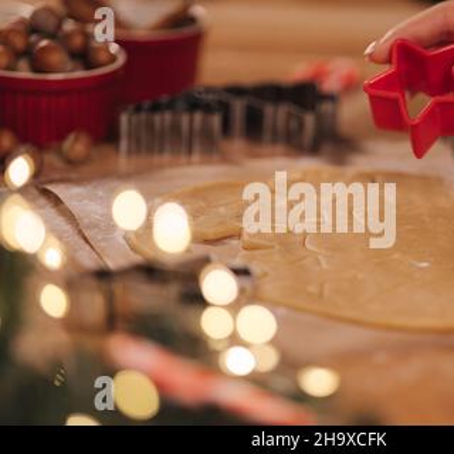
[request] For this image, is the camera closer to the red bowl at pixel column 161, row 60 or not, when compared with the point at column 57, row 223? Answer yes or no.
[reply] no
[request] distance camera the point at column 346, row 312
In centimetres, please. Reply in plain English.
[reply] It's roughly 74.4 cm from the lens.
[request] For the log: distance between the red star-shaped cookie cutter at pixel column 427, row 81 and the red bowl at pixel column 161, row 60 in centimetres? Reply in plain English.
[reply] ~22.9 cm
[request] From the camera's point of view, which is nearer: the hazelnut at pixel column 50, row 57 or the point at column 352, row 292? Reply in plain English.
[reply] The point at column 352, row 292 is nearer the lens.
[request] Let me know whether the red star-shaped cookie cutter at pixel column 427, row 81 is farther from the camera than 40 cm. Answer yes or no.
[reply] yes
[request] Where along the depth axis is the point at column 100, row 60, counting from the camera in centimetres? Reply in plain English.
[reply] Somewhere near 95.2 cm.
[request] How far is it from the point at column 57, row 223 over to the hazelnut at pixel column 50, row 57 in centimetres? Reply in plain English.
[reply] Close to 13.1 cm.
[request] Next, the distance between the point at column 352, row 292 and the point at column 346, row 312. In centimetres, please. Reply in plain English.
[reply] Best guess: 2.4 cm.
